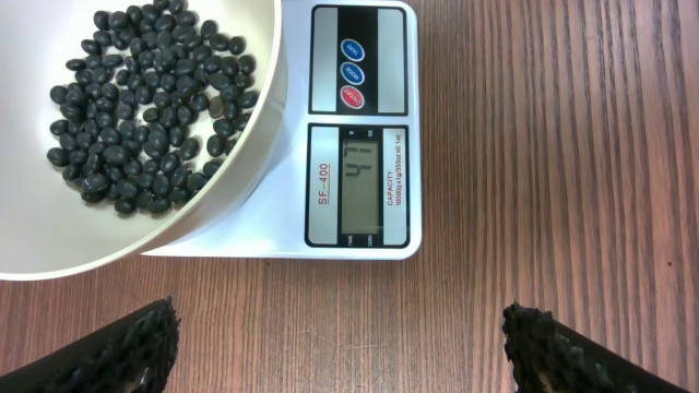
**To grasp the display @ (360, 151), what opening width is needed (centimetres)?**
2.0 cm

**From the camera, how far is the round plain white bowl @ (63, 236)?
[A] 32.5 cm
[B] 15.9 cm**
B

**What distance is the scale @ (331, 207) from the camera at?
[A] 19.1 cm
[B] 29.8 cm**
A

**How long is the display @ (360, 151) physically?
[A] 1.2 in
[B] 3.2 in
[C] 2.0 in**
C

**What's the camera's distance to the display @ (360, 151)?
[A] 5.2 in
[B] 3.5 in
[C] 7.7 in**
C

